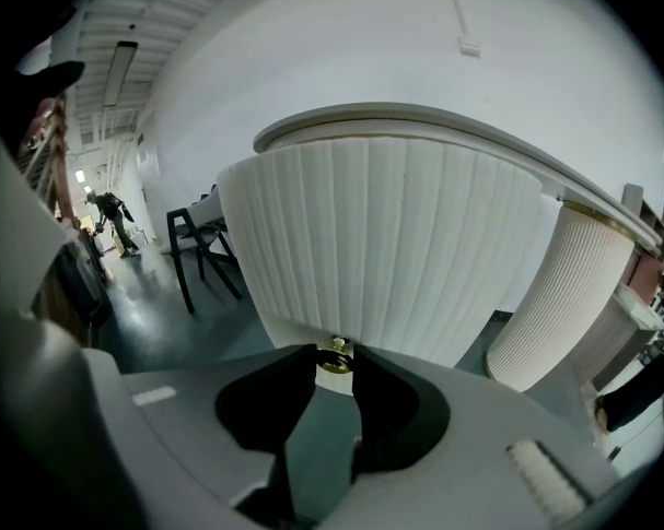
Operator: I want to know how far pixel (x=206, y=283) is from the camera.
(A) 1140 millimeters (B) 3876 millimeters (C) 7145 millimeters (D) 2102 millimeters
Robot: (A)
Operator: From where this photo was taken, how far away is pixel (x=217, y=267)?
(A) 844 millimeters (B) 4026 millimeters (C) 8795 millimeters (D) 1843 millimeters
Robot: (A)
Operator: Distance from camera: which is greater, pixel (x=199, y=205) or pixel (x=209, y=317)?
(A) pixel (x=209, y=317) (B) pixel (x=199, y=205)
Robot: (A)
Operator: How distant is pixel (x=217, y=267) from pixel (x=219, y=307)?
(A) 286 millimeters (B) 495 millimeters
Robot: (A)
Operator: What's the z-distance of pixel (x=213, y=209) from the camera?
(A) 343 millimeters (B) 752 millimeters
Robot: (B)
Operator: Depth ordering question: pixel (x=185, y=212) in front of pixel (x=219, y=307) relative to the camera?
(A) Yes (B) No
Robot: (A)
